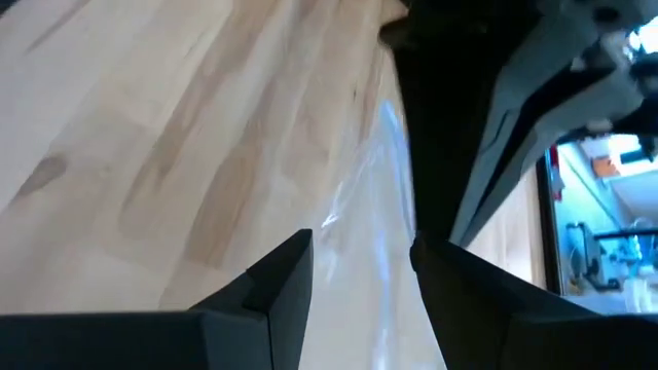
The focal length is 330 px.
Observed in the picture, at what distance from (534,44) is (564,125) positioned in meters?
0.040

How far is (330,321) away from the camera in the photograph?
271mm

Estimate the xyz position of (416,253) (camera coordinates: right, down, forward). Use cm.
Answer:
(2.5, 2.1, 10.4)

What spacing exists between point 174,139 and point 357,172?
0.172m

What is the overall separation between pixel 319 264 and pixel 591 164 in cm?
462.7

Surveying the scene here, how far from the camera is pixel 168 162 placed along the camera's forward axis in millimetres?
221

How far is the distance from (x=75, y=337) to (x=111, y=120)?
0.211m

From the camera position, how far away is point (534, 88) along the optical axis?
0.099 metres

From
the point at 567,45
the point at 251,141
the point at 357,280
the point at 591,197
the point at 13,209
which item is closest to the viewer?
the point at 567,45

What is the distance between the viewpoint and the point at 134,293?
19.1 centimetres

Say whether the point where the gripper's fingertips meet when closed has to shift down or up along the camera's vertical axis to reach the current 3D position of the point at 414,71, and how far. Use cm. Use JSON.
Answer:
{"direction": "up", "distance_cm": 5.7}

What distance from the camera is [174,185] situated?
0.722 feet

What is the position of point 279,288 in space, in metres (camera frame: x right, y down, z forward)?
(-0.011, 0.021, 0.067)

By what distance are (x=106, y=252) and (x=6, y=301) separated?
4.4 centimetres

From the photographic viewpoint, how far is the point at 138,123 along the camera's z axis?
215 millimetres

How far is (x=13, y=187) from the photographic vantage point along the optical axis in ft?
0.555

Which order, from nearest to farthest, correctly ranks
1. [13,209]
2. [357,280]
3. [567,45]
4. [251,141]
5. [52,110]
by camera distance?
[567,45]
[13,209]
[52,110]
[251,141]
[357,280]

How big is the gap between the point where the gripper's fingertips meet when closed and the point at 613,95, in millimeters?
95

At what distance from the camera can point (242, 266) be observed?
0.236 m

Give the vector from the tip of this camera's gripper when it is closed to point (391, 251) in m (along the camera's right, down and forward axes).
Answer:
(0.046, 0.048, 0.230)

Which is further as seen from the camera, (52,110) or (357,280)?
(357,280)

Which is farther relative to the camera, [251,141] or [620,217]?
[620,217]

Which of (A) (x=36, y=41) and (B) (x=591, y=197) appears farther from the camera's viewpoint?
(B) (x=591, y=197)

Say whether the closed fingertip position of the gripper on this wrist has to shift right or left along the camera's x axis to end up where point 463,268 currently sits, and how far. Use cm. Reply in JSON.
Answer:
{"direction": "right", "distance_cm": 1.9}

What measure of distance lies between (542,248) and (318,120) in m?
0.507

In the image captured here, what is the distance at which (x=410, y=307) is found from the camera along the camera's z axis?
1.104 ft

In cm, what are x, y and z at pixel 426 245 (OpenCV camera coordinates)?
(2.6, 1.7, 9.4)
